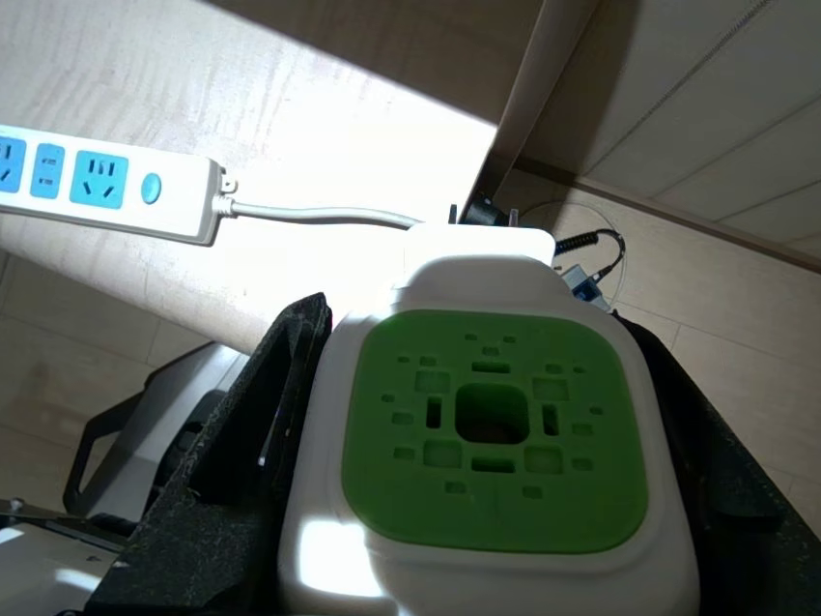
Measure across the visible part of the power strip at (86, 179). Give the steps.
Real size ≈ 5.3 cm
Edges: (80, 222), (93, 140)
Size in pixels = √((93 − 80)² + (222 − 140)²) = 83 px
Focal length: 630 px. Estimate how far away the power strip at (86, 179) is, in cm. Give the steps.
Distance = focal length × real size / size in pixels = 630 × 5.3 / 83 = 40.2 cm
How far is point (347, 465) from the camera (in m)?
0.08
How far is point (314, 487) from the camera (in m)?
0.08
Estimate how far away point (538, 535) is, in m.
0.07
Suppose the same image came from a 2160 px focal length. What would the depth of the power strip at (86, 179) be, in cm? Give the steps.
Distance = focal length × real size / size in pixels = 2160 × 5.3 / 83 = 137.9 cm
